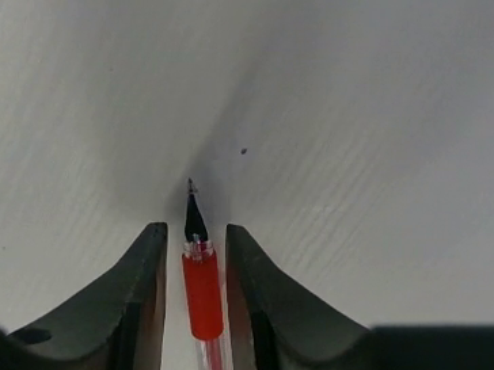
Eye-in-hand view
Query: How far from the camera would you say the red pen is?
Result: 0.154m.
